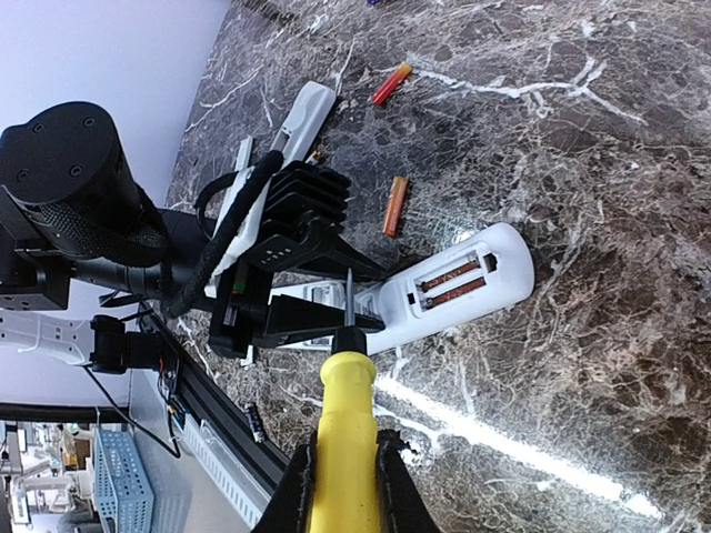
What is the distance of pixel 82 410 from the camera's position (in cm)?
67.0

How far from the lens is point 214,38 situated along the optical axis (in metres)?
0.70

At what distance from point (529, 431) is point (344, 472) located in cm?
14.9

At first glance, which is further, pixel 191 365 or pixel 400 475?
pixel 191 365

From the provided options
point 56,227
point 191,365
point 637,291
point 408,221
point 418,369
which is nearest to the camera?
point 56,227

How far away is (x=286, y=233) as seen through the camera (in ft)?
0.43

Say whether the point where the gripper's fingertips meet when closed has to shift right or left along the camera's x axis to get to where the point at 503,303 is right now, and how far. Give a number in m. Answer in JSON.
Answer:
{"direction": "right", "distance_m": 0.086}

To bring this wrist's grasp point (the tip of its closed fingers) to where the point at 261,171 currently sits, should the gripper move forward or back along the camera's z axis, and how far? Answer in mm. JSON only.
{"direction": "forward", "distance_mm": 33}

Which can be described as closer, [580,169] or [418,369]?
[580,169]

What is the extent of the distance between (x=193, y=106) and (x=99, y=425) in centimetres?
72.6

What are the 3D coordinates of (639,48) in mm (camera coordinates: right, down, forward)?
(174, -129, 152)

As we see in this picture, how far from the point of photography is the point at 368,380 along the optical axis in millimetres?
119

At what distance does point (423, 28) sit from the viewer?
0.28 m

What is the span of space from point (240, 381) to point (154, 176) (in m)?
0.51

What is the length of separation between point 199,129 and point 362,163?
44.9 cm

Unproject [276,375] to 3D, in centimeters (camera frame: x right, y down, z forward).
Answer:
(-6.6, 10.4, 35.0)

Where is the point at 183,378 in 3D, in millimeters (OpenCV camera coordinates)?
(-240, 165, 516)

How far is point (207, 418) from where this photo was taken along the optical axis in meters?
0.45

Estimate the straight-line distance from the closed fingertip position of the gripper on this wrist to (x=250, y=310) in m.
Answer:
0.12

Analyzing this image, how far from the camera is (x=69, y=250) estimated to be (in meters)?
0.15

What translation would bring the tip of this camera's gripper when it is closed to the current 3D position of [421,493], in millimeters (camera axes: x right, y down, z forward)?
(51, 100, 128)

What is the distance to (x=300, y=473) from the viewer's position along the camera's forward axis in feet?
0.26

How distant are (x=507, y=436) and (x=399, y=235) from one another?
0.502 ft

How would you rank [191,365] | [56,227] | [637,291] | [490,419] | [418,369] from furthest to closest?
[191,365] > [418,369] > [490,419] > [637,291] > [56,227]

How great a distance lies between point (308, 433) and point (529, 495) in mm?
193

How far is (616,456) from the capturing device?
0.14 metres
